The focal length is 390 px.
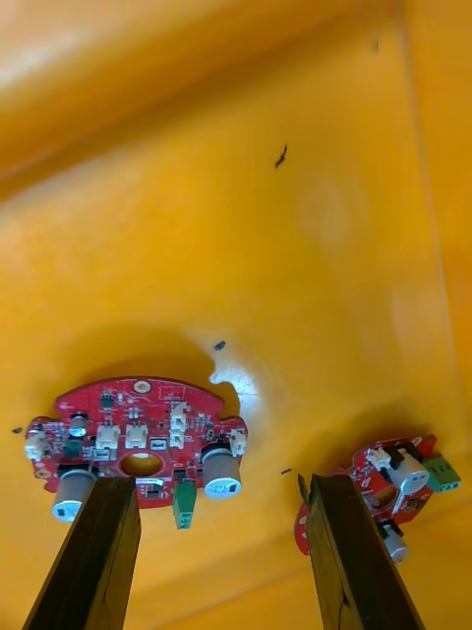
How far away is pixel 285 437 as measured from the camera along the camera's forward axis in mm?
189

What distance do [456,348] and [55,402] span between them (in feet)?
0.584

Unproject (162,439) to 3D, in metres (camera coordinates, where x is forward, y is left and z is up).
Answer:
(0.164, 0.027, -0.057)

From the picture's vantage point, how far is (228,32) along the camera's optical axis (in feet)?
0.378

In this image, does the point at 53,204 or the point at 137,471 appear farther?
the point at 137,471

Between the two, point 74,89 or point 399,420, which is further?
point 399,420

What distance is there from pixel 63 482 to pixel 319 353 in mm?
123

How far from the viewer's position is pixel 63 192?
0.127m

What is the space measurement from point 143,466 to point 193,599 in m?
0.125

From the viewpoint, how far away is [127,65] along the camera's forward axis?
11.5 cm

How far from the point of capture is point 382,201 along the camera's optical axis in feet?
0.474

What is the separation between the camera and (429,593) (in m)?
0.214

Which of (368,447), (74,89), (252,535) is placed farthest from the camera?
(252,535)

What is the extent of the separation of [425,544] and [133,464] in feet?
0.609

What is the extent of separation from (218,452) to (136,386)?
1.98 inches

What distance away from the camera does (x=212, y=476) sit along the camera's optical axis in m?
0.161

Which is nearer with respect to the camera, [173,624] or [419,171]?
[419,171]

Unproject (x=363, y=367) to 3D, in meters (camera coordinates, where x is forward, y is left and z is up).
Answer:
(0.177, -0.063, -0.029)

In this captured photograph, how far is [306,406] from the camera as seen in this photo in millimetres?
182

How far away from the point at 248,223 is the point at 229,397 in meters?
0.078

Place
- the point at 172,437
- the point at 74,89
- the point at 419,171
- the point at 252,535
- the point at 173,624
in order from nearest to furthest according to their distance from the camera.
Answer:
the point at 74,89
the point at 419,171
the point at 172,437
the point at 252,535
the point at 173,624

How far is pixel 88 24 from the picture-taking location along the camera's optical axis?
109 millimetres

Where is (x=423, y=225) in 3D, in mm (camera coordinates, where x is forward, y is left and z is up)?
(151, -77, 31)
